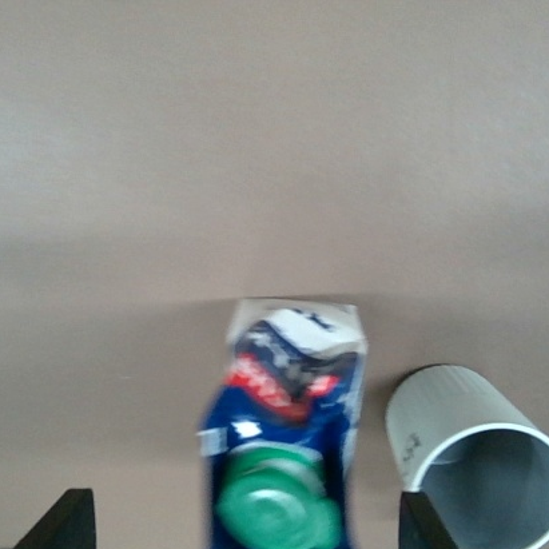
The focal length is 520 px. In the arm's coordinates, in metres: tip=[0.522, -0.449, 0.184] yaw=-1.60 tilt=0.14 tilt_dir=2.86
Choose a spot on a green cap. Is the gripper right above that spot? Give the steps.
Green cap: at (278, 500)
Where the gripper would land: (246, 522)
Offset right in the image ≈ 0.010 m
Offset up in the image ≈ 0.011 m
Image right, in the arm's axes = (cos(yaw), sin(yaw)) = (cos(-1.60), sin(-1.60)) = (-0.029, -1.000)
Image up, in the arm's axes = (-sin(yaw), cos(yaw)) = (1.000, -0.029)
Move = offset right × image right + offset up × image up = 0.010 × (-0.029, -1.000) + 0.011 × (1.000, -0.029) = (0.011, -0.010) m
New position = tip + move = (0.522, -0.449) + (0.011, -0.010) = (0.533, -0.459) m
Length of the move = √(0.011² + (-0.010)²) = 0.015 m
Lined up (within 0.02 m)? 0.015 < 0.02, so yes
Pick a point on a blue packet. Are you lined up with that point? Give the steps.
Blue packet: at (286, 469)
Where the gripper would land: (246, 522)
Offset right in the image ≈ 0.012 m
Offset up in the image ≈ 0.019 m
Image right, in the arm's axes = (cos(yaw), sin(yaw)) = (cos(-1.60), sin(-1.60)) = (-0.029, -1.000)
Image up, in the arm's axes = (-sin(yaw), cos(yaw)) = (1.000, -0.029)
Move = offset right × image right + offset up × image up = 0.012 × (-0.029, -1.000) + 0.019 × (1.000, -0.029) = (0.019, -0.013) m
New position = tip + move = (0.522, -0.449) + (0.019, -0.013) = (0.541, -0.462) m
Length of the move = √(0.019² + (-0.013)²) = 0.023 m
Lined up (within 0.02 m)? 0.023 ≥ 0.02, so no
